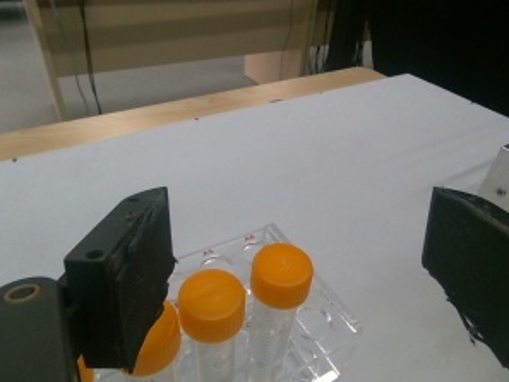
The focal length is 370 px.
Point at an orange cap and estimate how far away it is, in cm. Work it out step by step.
Pixel: (211, 297)
Endpoints: (211, 269), (211, 341)
Span in the image = 341 - 269 = 72 px
Actual span ≈ 2.2 cm
Distance from the camera = focal length · actual span / span in the image = 370 · 2.2 / 72 = 11.3 cm
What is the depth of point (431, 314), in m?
0.26
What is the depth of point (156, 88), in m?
2.16
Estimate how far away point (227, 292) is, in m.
0.12
